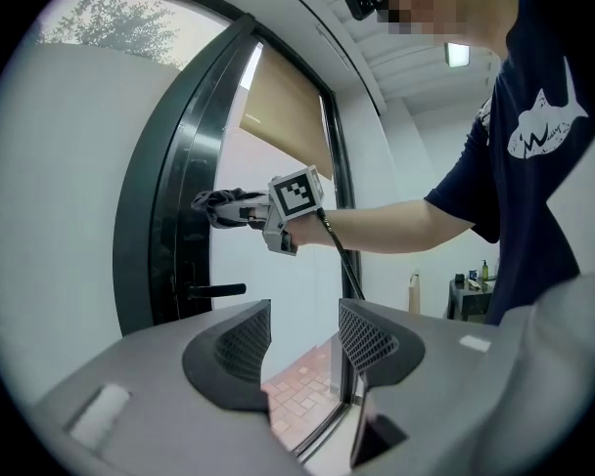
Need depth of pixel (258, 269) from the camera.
425 mm.
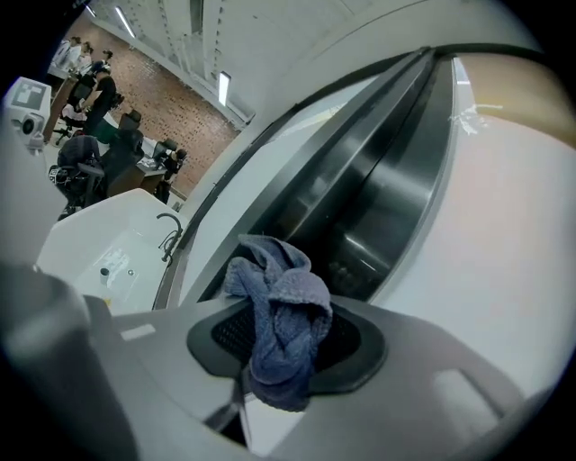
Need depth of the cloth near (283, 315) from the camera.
78 mm.
